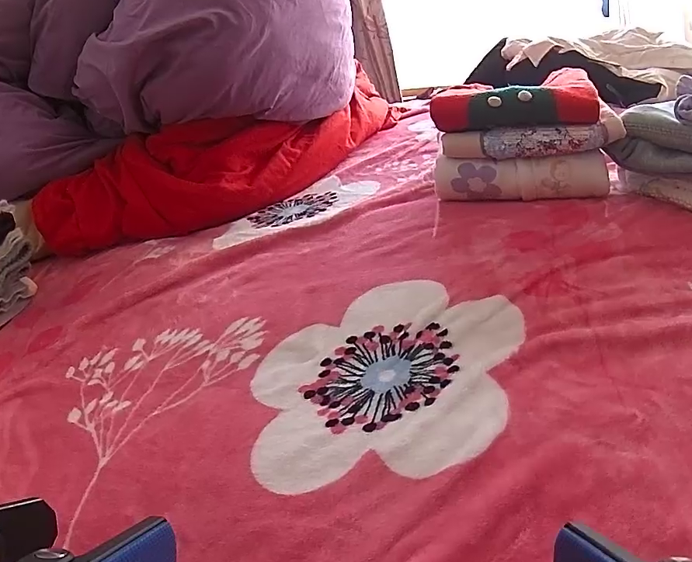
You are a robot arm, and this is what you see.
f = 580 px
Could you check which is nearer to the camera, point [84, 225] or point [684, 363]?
point [684, 363]

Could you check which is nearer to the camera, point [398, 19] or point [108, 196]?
point [108, 196]

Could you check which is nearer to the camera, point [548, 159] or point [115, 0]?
point [548, 159]

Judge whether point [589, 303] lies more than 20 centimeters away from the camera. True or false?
true

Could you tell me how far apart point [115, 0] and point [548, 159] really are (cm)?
67.2

